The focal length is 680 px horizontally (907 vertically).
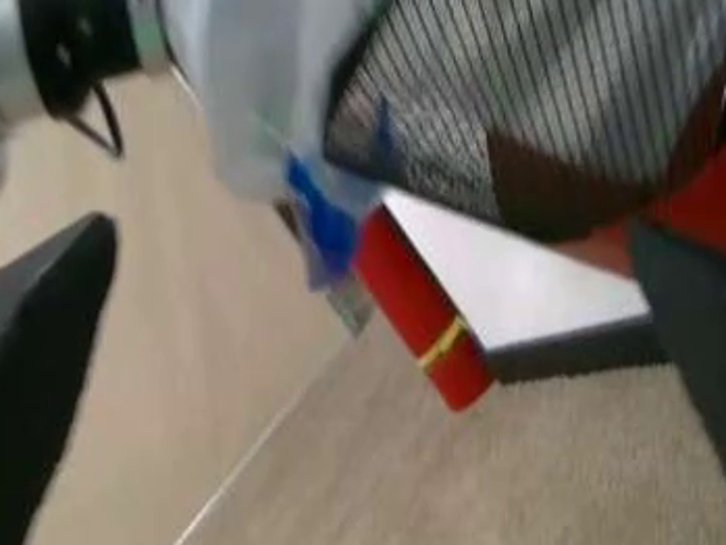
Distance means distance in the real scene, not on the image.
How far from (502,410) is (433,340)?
14.1 centimetres

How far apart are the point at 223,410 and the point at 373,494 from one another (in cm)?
114.8

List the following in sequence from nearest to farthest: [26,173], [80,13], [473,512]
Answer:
[80,13], [473,512], [26,173]

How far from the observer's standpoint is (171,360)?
2.138 meters

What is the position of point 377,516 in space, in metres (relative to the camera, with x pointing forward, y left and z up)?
(1.080, -0.019, -0.286)

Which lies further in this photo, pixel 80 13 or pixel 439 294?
pixel 439 294

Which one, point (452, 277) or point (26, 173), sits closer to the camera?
point (452, 277)

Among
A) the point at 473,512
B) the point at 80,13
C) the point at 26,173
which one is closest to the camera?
the point at 80,13

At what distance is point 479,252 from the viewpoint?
0.897 meters

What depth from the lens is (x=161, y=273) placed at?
2.111 m

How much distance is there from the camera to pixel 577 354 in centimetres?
86.5

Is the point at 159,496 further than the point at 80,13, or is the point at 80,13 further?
the point at 159,496

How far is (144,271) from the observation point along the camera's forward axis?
209.7 cm

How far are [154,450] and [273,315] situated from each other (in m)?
0.499

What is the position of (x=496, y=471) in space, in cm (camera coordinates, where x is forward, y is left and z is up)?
(89.0, -16.6, -18.8)

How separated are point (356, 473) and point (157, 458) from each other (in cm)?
109.2

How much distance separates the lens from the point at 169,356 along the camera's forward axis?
7.004 feet

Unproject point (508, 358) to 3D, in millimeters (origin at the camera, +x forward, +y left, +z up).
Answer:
(987, -202, -90)

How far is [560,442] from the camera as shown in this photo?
82.3cm

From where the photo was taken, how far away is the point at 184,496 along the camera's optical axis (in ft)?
7.112

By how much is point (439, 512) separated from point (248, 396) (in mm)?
1369

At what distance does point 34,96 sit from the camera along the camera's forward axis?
30.5 cm
